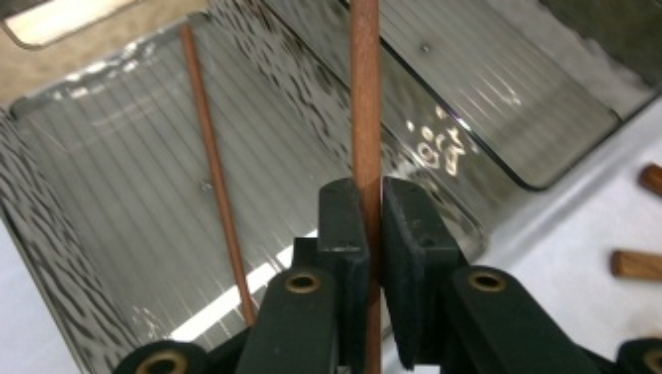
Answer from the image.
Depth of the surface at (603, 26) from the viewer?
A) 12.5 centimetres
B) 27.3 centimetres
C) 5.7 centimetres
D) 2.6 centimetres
B) 27.3 centimetres
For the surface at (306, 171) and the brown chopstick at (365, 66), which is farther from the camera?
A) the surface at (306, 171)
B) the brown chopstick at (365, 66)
A) the surface at (306, 171)
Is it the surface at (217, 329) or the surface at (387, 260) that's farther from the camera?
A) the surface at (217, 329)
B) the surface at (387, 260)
A) the surface at (217, 329)
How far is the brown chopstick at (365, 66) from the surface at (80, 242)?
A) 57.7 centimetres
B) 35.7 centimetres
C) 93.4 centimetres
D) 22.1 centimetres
D) 22.1 centimetres
